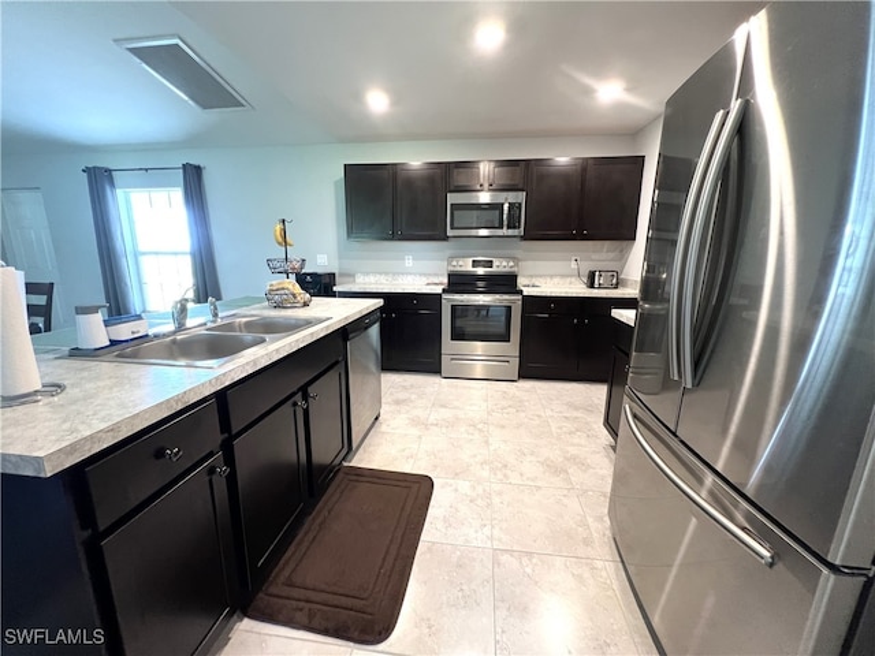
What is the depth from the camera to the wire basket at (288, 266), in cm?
221.7
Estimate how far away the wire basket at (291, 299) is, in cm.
208.0
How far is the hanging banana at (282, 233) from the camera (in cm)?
216.0
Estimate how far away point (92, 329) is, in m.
1.166
